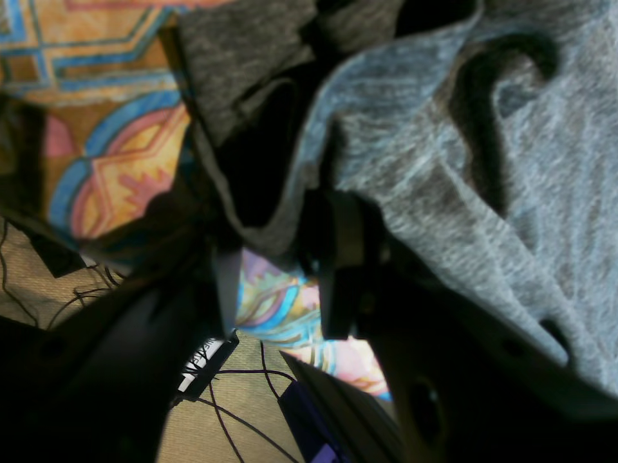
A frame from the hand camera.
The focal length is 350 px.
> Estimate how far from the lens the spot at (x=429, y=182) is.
The camera is 12.4 cm from the spot at (x=429, y=182).
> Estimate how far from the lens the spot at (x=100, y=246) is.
The camera is 10.0 cm from the spot at (x=100, y=246).
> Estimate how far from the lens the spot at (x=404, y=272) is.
The camera is 7.8 cm from the spot at (x=404, y=272).
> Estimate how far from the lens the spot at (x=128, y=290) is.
The camera is 7.0 cm from the spot at (x=128, y=290).
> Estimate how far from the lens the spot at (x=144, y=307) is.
The camera is 6.8 cm from the spot at (x=144, y=307).
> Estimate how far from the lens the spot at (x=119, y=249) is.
The camera is 10.2 cm from the spot at (x=119, y=249).
